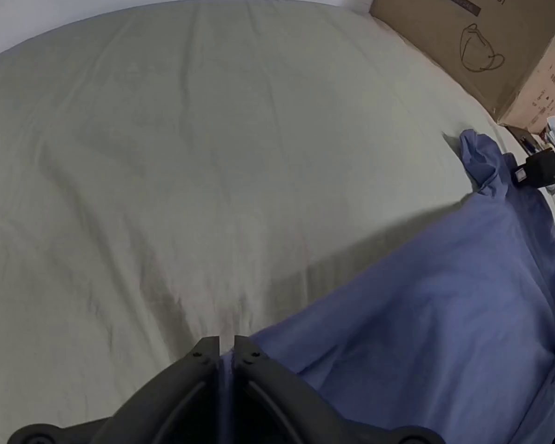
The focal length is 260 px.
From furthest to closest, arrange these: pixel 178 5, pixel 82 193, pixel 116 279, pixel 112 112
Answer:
pixel 178 5, pixel 112 112, pixel 82 193, pixel 116 279

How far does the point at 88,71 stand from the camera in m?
0.29

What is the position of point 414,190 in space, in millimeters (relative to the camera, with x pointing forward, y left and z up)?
(268, -152, 34)

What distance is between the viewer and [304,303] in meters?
0.18

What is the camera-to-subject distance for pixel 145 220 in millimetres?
189

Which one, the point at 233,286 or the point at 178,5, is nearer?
the point at 233,286

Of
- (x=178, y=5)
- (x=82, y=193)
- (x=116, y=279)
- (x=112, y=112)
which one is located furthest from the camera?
(x=178, y=5)

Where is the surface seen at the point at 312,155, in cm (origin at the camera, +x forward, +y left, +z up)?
(26.0, -3.7, 6.6)

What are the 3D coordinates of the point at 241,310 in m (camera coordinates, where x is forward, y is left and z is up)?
(0.172, 0.023, -0.060)

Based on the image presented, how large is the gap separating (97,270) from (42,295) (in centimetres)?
5.3

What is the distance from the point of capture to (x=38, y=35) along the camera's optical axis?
38.2 centimetres

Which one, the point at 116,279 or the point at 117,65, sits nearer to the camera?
the point at 116,279

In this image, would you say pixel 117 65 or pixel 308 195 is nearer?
pixel 308 195

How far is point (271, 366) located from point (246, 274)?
0.11 metres

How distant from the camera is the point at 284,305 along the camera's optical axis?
0.592ft

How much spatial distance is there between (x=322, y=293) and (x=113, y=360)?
0.506 ft

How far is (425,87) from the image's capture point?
43.8cm

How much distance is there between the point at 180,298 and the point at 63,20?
2.670ft

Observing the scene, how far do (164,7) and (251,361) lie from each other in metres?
0.74

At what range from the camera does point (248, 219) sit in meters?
0.21

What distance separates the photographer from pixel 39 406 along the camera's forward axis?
0.10m

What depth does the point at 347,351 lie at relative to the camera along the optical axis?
0.17 meters

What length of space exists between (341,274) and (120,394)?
181 millimetres
